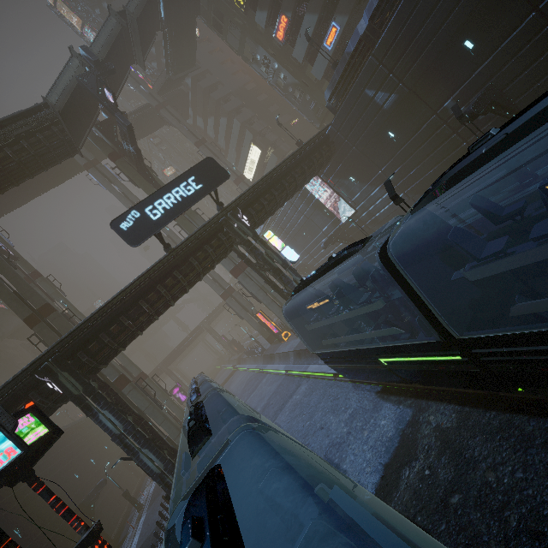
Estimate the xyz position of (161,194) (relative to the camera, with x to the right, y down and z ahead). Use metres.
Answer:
(-6.75, -4.75, 16.42)

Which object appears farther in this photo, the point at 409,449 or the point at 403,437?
the point at 403,437

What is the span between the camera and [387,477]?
9.20 m

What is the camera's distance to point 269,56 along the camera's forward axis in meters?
35.8

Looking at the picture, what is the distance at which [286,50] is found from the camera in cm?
3525

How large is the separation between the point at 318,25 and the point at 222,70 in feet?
94.3

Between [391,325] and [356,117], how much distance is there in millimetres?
19680

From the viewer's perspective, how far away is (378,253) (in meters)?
6.91

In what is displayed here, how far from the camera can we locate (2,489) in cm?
2369

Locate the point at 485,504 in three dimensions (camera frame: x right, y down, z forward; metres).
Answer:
(5.03, 5.48, 6.51)

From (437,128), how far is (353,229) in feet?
43.9

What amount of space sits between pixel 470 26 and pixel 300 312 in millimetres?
18327

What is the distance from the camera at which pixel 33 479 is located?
8.64 metres

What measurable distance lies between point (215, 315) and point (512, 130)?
71164 millimetres

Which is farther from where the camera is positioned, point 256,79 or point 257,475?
point 256,79

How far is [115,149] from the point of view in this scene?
99.5 feet

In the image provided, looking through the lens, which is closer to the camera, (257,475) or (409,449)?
(257,475)

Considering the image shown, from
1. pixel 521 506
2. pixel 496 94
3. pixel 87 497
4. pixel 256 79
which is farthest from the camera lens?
pixel 256 79

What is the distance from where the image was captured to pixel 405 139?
21281 mm

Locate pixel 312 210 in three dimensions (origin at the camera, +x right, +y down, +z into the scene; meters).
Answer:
(4.66, -7.81, 33.53)

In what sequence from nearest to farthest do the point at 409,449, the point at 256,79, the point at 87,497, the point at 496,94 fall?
1. the point at 409,449
2. the point at 496,94
3. the point at 87,497
4. the point at 256,79

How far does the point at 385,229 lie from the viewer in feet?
93.4

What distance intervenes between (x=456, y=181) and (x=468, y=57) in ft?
56.8
